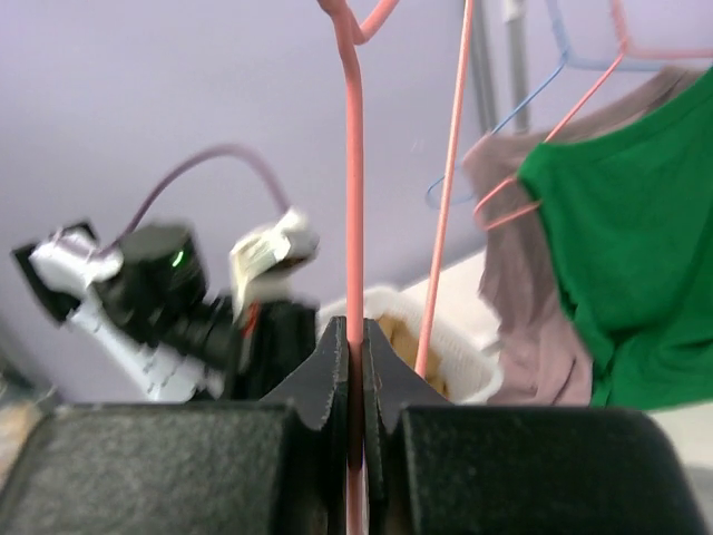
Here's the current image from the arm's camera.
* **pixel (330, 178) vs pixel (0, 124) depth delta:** 23.5cm.
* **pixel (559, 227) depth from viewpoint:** 48.5cm.
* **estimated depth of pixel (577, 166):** 46.3cm.
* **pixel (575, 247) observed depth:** 50.1cm.
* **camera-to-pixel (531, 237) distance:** 58.5cm.
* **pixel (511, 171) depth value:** 53.9cm.
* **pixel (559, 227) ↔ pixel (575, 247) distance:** 3.7cm.
